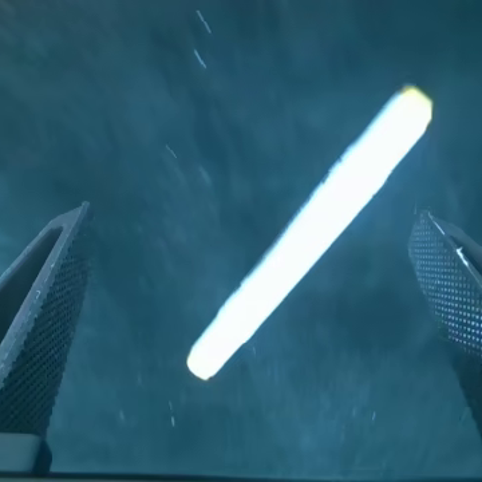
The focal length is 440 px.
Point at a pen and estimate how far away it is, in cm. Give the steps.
Pixel: (311, 229)
Opposite edges: (195, 374), (424, 94)
Span in the image = sqrt((424 - 195)^2 + (374 - 94)^2) = 362 px
Physical span ≈ 15.5 cm
Depth = focal length * physical span / span in the image = 440 * 15.5 / 362 = 18.8 cm
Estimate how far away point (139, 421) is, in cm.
23.4
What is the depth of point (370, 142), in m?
0.170
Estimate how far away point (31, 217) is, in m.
0.197
